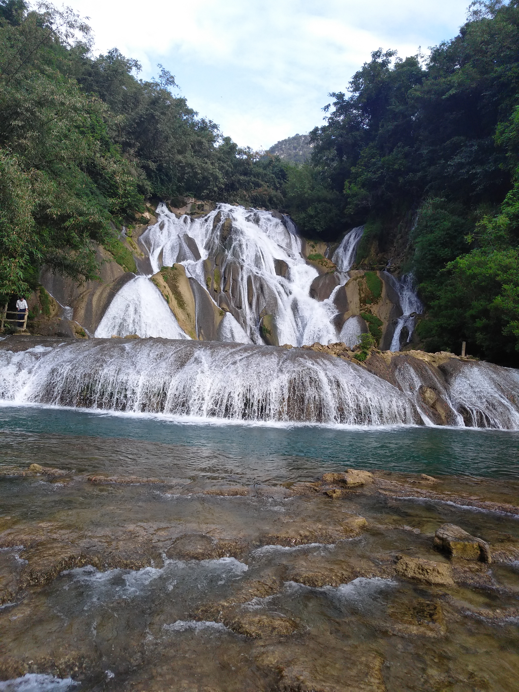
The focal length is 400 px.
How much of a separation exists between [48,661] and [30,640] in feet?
0.68

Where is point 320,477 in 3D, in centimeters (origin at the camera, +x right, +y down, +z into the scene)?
(89, 190, 584)

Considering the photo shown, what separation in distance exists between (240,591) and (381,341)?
21.3 m

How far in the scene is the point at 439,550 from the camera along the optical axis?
337 cm

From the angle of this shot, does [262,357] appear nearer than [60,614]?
No

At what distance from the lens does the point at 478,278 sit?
16.2 metres

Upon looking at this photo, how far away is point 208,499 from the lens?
15.0 ft

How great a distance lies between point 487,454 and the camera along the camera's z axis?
8.24 metres

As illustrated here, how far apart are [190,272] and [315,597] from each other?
2257 cm

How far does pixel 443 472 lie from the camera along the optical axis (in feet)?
21.6

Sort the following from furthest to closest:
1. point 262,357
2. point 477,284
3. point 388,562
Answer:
point 477,284 > point 262,357 > point 388,562

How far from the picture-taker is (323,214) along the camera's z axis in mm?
32750

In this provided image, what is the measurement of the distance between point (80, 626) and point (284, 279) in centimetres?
2398

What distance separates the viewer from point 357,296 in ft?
79.5

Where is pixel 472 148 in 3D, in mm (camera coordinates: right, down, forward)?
(11890, -11018, 22500)

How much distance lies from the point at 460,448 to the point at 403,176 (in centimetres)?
2430

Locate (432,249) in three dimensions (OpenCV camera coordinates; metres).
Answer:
(9.23, -5.14, 21.50)

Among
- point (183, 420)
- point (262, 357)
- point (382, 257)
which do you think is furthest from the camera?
point (382, 257)

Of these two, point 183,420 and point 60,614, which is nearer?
point 60,614

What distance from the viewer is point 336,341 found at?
22.2m

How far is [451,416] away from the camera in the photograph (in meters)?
12.7

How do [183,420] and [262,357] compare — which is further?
[262,357]

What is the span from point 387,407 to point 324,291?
13.7 m
